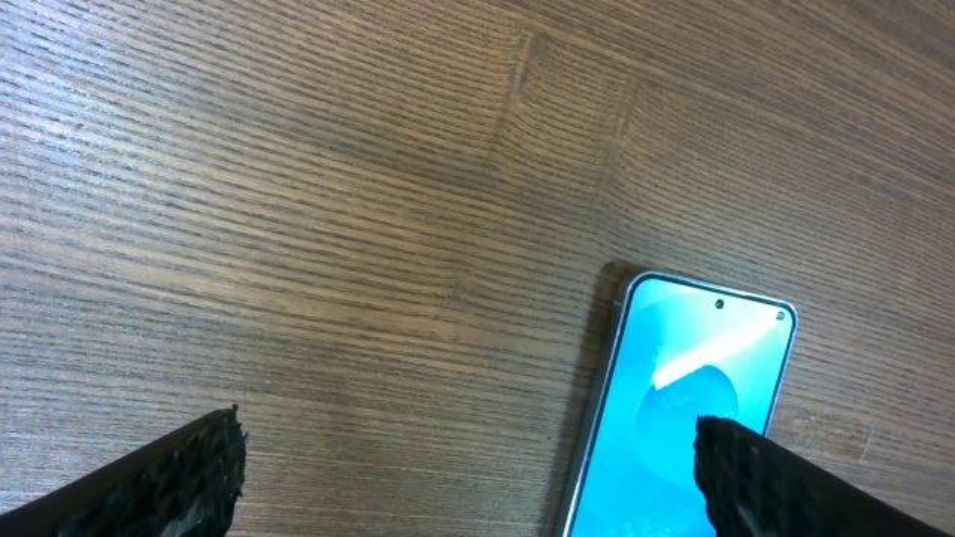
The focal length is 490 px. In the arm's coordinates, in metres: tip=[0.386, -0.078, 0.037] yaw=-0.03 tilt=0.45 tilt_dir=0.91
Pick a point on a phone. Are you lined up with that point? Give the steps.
Phone: pixel (702, 343)
Spot straight below the gripper: (428, 368)
Gap right in the picture ≈ 0.089 m
Gap up in the picture ≈ 0.004 m
Picture right, in the arm's axes = (cos(yaw), sin(yaw)) = (cos(-0.03), sin(-0.03)) = (1.000, -0.030)
Picture up, in the arm's axes = (-sin(yaw), cos(yaw)) = (0.030, 1.000)
Move = gap right × picture right + gap up × picture up = 0.089 × (1.000, -0.030) + 0.004 × (0.030, 1.000) = (0.089, 0.001) m
Target = tip + move = (0.386, -0.078) + (0.089, 0.001) = (0.475, -0.077) m
Length of the move = √(0.089² + 0.001²) = 0.089 m
Lined up (within 0.02 m)? 0.089 ≥ 0.02, so no
